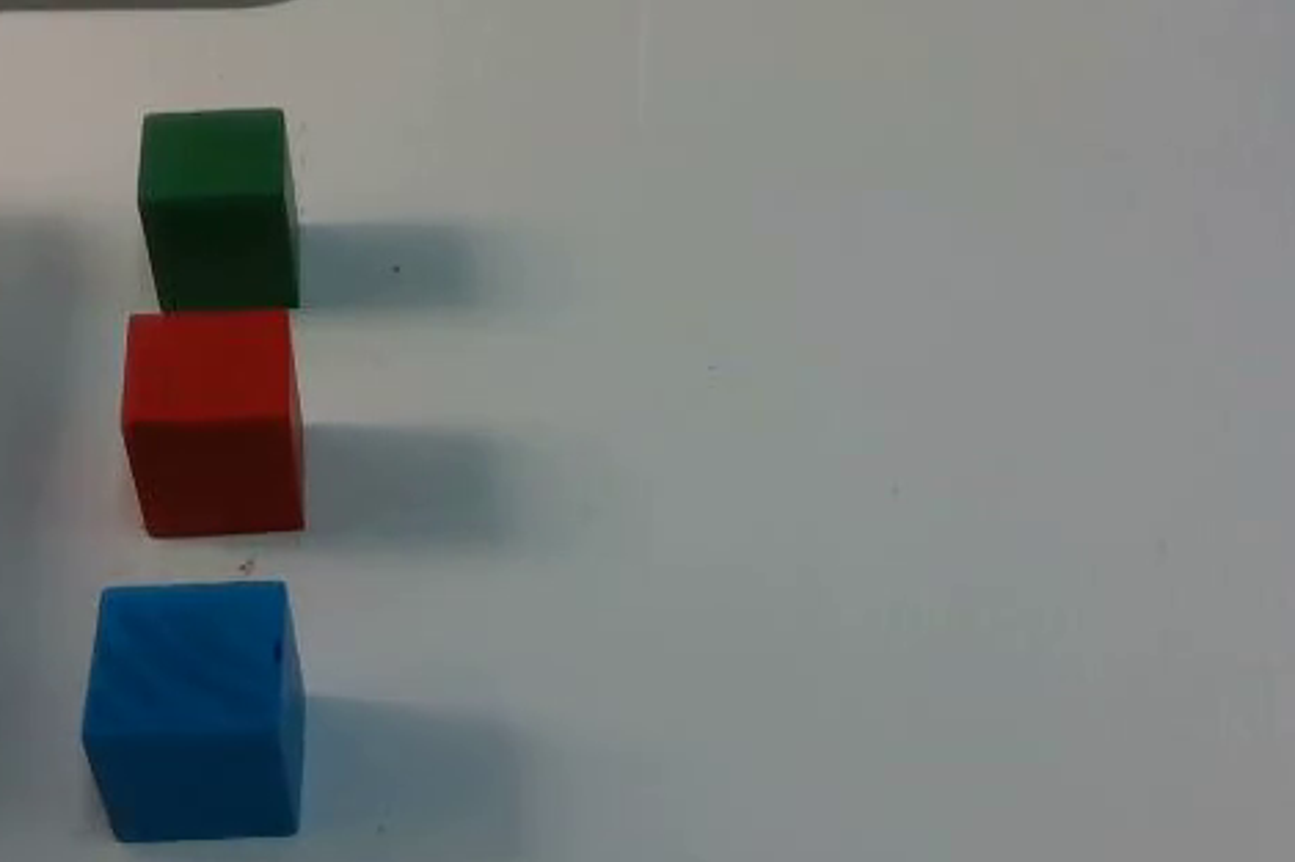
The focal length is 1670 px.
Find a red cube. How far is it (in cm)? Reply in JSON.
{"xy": [208, 400], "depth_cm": 49.6}
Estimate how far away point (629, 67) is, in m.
0.704
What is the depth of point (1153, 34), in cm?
71.3
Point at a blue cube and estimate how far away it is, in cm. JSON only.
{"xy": [197, 687], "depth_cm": 42.3}
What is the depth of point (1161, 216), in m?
0.630
